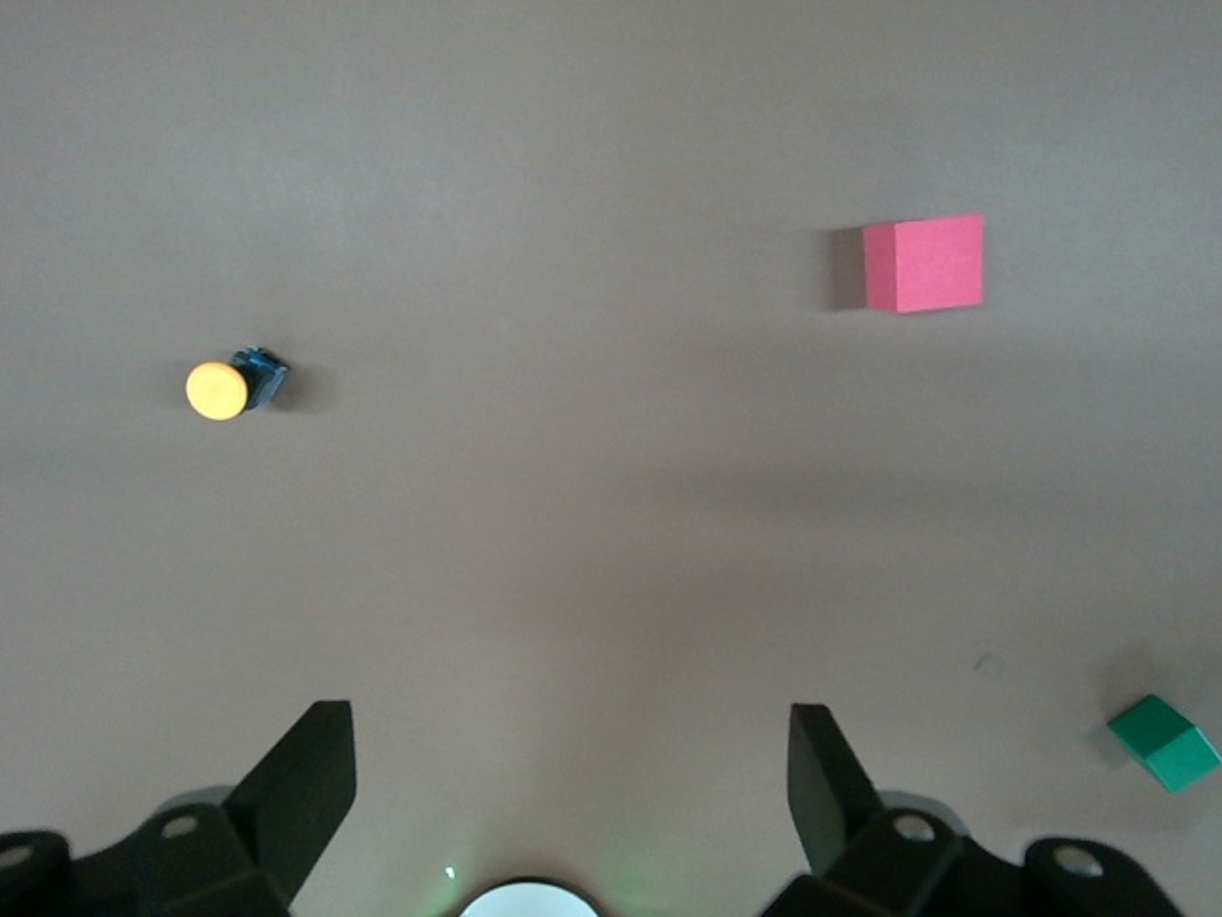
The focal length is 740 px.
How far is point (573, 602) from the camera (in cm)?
61.8
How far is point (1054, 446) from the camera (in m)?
0.59
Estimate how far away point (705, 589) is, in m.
0.62
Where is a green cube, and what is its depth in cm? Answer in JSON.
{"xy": [1173, 749], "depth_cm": 61.5}
